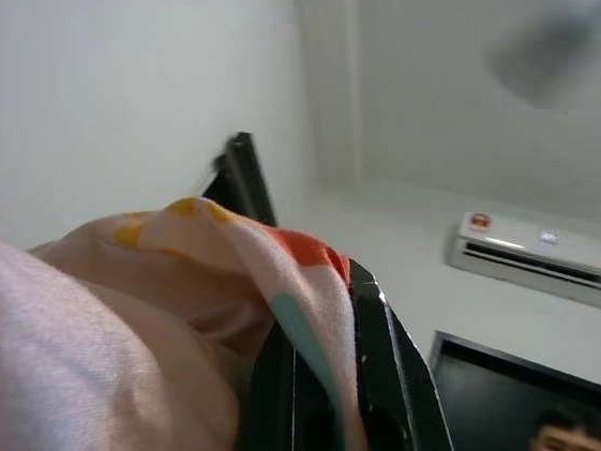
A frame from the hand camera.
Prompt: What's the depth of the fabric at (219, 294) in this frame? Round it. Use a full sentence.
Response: The camera sees the fabric at (219, 294) at a depth of 9 cm.

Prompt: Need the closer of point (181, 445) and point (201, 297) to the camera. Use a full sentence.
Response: Comparing how far point (181, 445) and point (201, 297) are from the camera, the nearer is point (181, 445).

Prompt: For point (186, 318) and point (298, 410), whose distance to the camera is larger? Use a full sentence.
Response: When point (186, 318) and point (298, 410) are compared by camera distance, the farther is point (186, 318).

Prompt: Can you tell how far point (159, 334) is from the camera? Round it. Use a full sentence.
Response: The z-distance from the camera to point (159, 334) is 8 cm.

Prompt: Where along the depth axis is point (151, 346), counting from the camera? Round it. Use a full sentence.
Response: Point (151, 346) is at a depth of 8 cm.

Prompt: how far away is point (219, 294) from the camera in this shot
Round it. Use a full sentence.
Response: The camera is separated from point (219, 294) by 9 cm.

